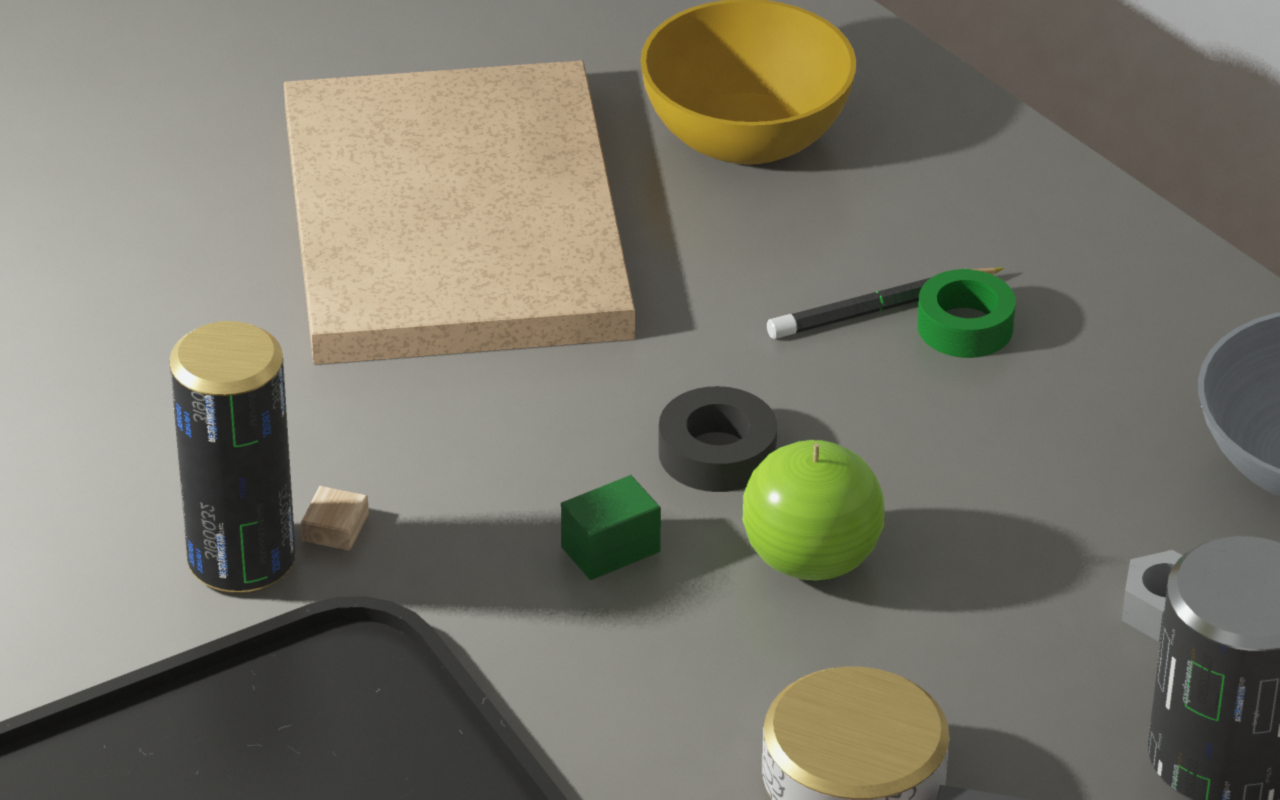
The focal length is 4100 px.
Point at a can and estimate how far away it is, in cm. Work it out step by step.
Location: (854, 738)
Edge pixels: (764, 733), (948, 733)
Apparent size = 948 - 764 = 184 px
Physical size ≈ 8.4 cm
Depth = focal length × physical size / apparent size = 4100 × 8.4 / 184 = 187.2 cm
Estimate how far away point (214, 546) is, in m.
1.972
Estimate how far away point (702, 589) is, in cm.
199.9
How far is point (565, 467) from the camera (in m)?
2.066
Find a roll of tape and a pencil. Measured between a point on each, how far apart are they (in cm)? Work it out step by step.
Roll of tape: at (966, 330), depth ≈ 212.2 cm
Pencil: at (849, 308), depth ≈ 215.0 cm
Offset in the image plane ≈ 6.0 cm
Depth offset = 215.0 - 212.2 = 2.8 cm
Straight-line distance = √(offset in the image plane² + depth offset²) = √(6.0² + 2.8²) = 6.6 cm
